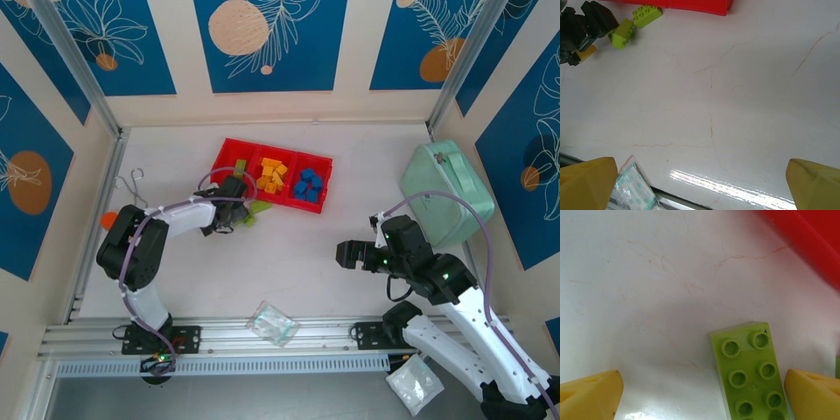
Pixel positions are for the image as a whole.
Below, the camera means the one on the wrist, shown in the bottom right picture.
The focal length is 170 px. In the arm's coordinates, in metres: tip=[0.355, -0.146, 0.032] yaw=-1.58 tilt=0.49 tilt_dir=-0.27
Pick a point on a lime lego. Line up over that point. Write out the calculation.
Lime lego: pixel (750, 372)
Going straight down, the gripper lands at: (699, 370)
Error right in the image: about 0.024 m
Error up in the image: about 0.004 m
Image right, in the arm's axes = (cos(yaw), sin(yaw)) = (cos(-1.58), sin(-1.58)) = (-0.009, -1.000)
Image up, in the arm's axes = (-sin(yaw), cos(yaw)) = (1.000, -0.009)
Move = error right * image right + error up * image up = 0.024 * (-0.009, -1.000) + 0.004 * (1.000, -0.009) = (0.004, -0.024) m
Goal = tip + move = (0.355, -0.146) + (0.004, -0.024) = (0.359, -0.170) m
Length of the move = sqrt(0.004^2 + (-0.024)^2) = 0.024 m
Lined up to begin with (within 0.02 m)? 0.024 >= 0.02, so no
